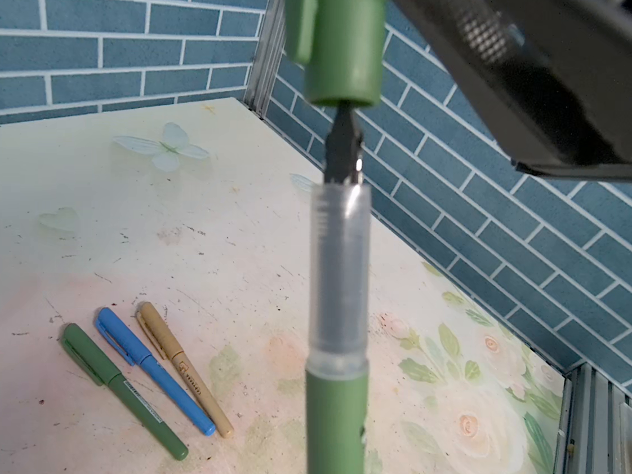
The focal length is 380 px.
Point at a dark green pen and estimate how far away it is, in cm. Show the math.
Pixel: (87, 354)
Opposite edges: (63, 330), (184, 457)
Apparent size = √((184 - 63)² + (457 - 330)²) = 175 px
Real size ≈ 13.4 cm
Distance from the camera = focal length · real size / apparent size = 380 · 13.4 / 175 = 29.1 cm
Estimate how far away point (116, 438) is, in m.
0.278
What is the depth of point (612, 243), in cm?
51.7
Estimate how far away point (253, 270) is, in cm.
43.2
